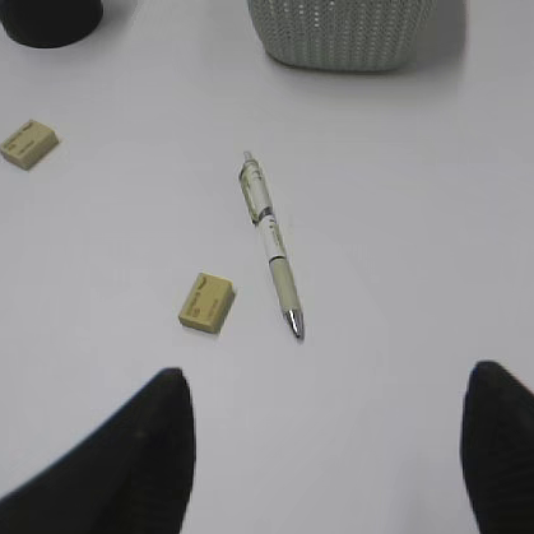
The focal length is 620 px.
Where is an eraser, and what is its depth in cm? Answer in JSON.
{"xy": [33, 140], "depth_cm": 42.6}
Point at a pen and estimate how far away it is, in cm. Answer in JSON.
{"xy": [254, 187], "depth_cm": 41.6}
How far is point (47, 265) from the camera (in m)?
0.39
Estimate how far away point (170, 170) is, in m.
0.43
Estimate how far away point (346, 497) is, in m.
0.32
